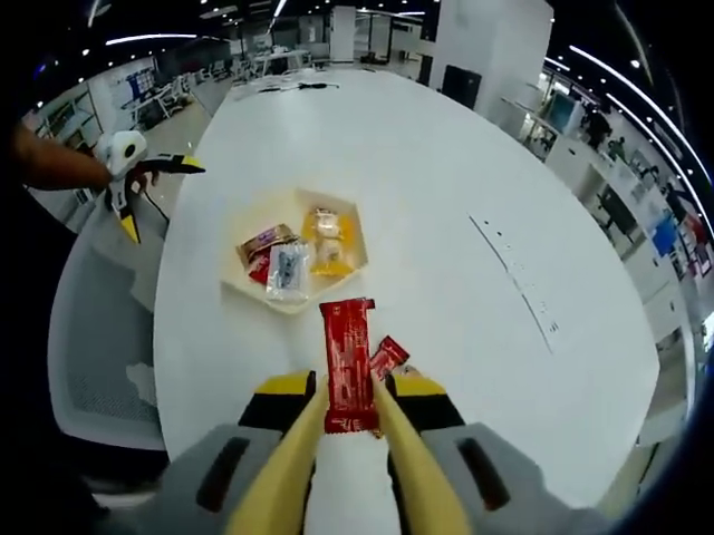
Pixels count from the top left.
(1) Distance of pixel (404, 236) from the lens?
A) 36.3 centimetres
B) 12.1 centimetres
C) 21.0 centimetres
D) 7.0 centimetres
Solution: A
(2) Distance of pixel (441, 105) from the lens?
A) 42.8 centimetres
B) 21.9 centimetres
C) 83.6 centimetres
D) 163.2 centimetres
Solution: C
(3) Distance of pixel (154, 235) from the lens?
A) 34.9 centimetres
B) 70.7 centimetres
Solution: A
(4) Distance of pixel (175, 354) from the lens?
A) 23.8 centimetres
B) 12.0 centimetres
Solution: A
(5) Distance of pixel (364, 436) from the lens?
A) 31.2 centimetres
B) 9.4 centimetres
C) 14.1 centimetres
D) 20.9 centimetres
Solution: D
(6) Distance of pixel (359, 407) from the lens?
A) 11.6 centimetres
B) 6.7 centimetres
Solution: A
